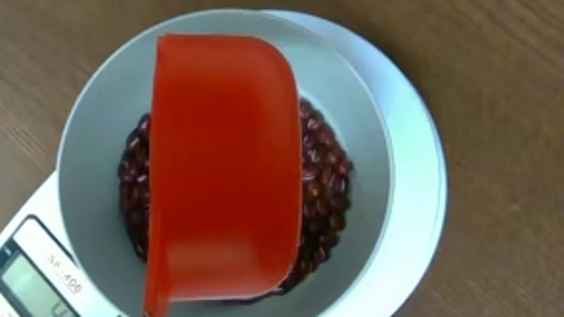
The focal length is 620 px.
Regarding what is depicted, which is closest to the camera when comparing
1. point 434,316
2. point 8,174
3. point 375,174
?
point 375,174

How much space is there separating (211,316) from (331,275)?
0.046m

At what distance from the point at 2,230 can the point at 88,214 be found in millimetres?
109

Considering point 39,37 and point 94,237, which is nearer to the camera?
point 94,237

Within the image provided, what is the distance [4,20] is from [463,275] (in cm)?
27.0

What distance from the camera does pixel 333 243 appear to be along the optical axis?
250 mm

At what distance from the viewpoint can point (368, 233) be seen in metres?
0.221

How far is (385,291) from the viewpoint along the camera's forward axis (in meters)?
0.259

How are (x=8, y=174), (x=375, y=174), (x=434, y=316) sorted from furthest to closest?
(x=8, y=174), (x=434, y=316), (x=375, y=174)

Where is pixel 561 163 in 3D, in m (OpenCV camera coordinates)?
(0.117, 0.002, 0.294)

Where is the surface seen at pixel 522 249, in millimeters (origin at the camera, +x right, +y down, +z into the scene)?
(100, 38, 289)

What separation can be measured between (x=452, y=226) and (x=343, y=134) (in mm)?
79

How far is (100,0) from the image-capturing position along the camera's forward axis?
1.070 feet

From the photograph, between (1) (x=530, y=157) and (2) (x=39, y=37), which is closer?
(1) (x=530, y=157)

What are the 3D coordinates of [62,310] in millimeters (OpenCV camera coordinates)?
(-104, 73, 285)

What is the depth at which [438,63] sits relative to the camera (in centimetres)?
30.5

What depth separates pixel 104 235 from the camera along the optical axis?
23.7cm

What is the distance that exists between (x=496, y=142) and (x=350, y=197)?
8.5 cm

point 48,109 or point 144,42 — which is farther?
point 48,109

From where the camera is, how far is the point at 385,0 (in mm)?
311

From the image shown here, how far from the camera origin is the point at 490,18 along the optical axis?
30.6cm

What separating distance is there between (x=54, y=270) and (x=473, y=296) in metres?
0.188

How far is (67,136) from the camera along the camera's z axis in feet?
0.738
